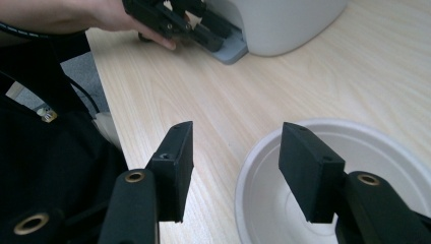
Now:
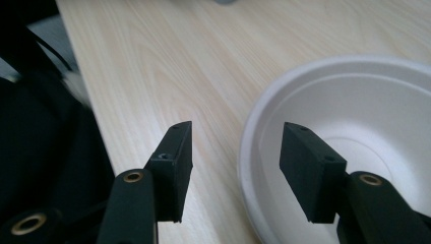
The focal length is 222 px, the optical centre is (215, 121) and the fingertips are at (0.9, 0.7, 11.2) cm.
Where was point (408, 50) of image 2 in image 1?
[373, 106]
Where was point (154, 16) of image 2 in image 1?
[171, 75]
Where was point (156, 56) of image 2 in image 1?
[172, 108]
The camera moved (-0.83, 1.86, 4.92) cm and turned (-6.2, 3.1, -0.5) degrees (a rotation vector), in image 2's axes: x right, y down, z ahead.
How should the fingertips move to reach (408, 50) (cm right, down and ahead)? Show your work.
Match in image 1: (373, 106)
Lens distortion: small
Corrected for the turn = (373, 106) rotated by (6.2, -3.1, 0.5) degrees = (358, 84)
Parallax in x = 358 - 408 = -50 px
Pixels from centre = 358 - 215 = 143 px
Depth = (focal length * move right - pixels from centre * move ahead) / parallax = (222 * (-0.83) - 143 * 4.92) / (-50) = (-184.26 - 703.56) / (-50) = -887.82 / (-50) = 17.8 cm
Right of the camera ~ 15.6 cm
Down from the camera ~ -5.8 cm
Offset = (right, down, depth) - fingertips = (15.6, -5.8, 17.8) - (0.9, 0.7, 11.2) = (14.7, -6.5, 6.6) cm
If I closed now, would that point be between the fingertips? no
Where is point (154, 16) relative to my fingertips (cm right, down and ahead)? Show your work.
Match in image 1: (171, 75)
Lens distortion: small
Corrected for the turn = (171, 75) rotated by (6.2, -3.1, 0.5) degrees = (157, 48)
Parallax in y = 48 - 16 = 32 px
Pixels from centre = 48 - 121 = -73 px
Depth = (focal length * move down - pixels from centre * move ahead) / parallax = (222 * 1.86 - (-73) * 4.92) / 32 = (412.92 - (-359.16)) / 32 = 772.08 / 32 = 24.1 cm
Right of the camera = (x - centre x) * depth / focal length = (154 - 215) * 24.1 / 222 = -6.6 cm
Down from the camera = (y - centre y) * depth / focal length = (16 - 121) * 24.1 / 222 = -11.4 cm
Offset = (right, down, depth) - fingertips = (-6.6, -11.4, 24.1) - (0.9, 0.7, 11.2) = (-7.5, -12.1, 12.9) cm
If I closed now, would that point be between the fingertips? no
